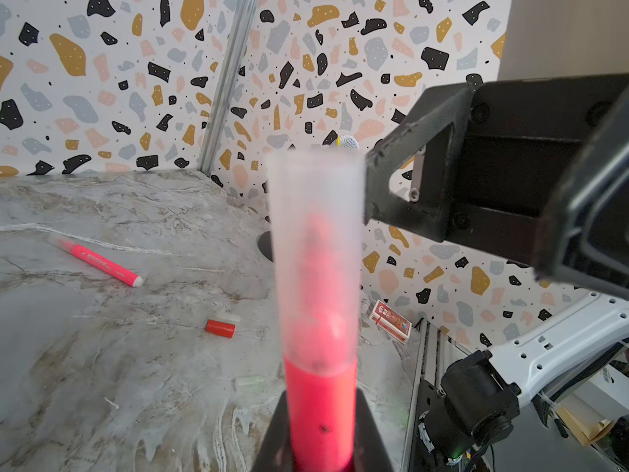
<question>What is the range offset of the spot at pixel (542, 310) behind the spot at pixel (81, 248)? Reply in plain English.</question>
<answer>Subtracting the depth of the spot at pixel (81, 248) from that of the spot at pixel (542, 310) gives 192 millimetres.</answer>
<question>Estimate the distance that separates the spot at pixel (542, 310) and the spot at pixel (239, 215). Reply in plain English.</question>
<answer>A straight line from the spot at pixel (542, 310) to the spot at pixel (239, 215) would be 723 millimetres long.</answer>
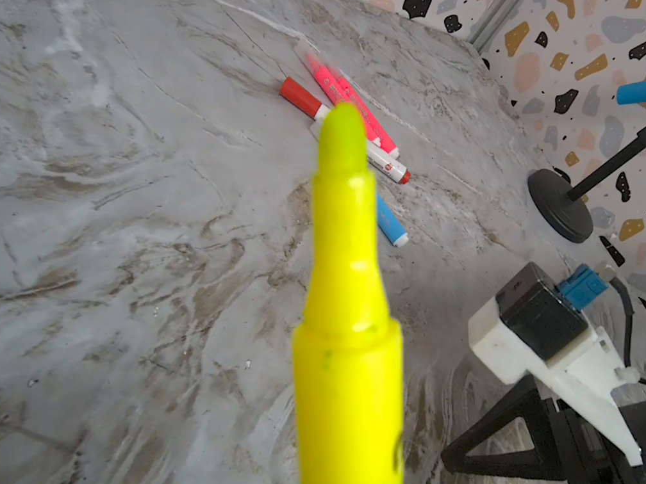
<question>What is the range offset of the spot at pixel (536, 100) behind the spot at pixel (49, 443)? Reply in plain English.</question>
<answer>Subtracting the depth of the spot at pixel (49, 443) from that of the spot at pixel (536, 100) gives 559 millimetres.</answer>
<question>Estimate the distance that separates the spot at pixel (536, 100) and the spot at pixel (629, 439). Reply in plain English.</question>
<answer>A straight line from the spot at pixel (536, 100) to the spot at pixel (629, 439) would be 705 millimetres long.</answer>
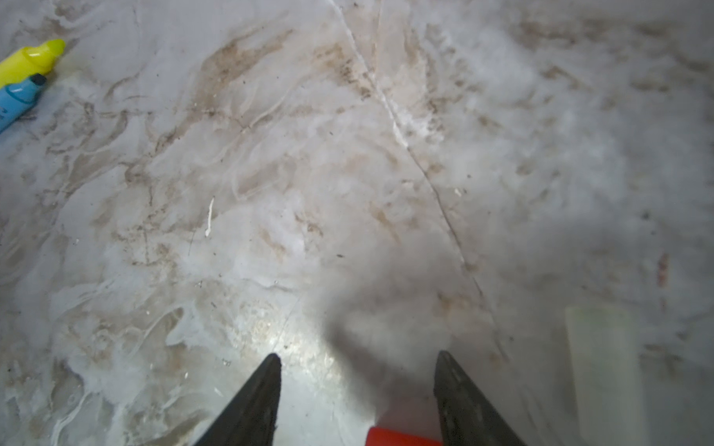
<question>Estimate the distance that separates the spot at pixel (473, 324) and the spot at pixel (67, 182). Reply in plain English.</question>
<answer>A straight line from the spot at pixel (473, 324) to the spot at pixel (67, 182) would be 254 millimetres long.</answer>
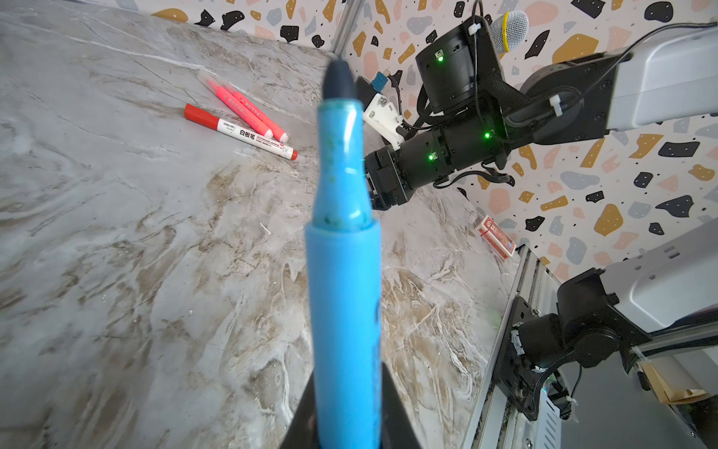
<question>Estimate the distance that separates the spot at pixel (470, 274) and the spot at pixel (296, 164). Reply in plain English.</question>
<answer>A straight line from the spot at pixel (470, 274) to the spot at pixel (296, 164) would be 346 millimetres long.</answer>
